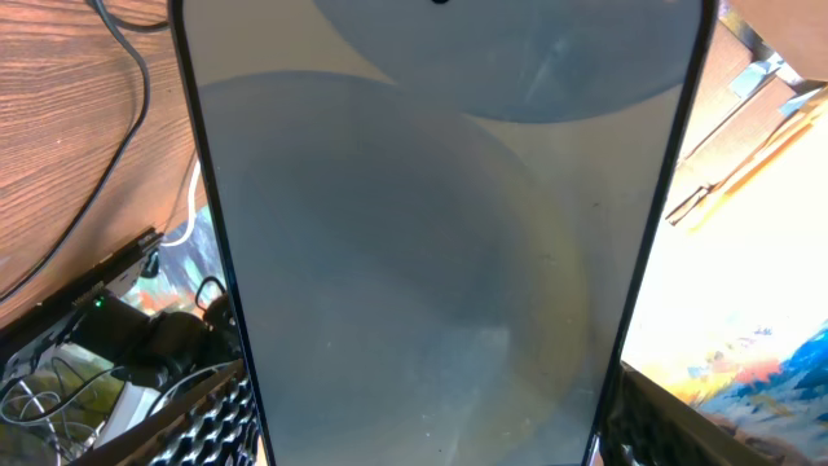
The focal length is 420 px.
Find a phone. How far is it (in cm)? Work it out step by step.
Pixel: (437, 136)
Edges: (216, 233), (653, 233)
Apparent size = 653 - 216 = 437 px
Actual size ≈ 7.4 cm
Depth = focal length * actual size / apparent size = 420 * 7.4 / 437 = 7.1 cm
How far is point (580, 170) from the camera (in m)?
0.066
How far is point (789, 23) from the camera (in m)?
0.639
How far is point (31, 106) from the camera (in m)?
0.274
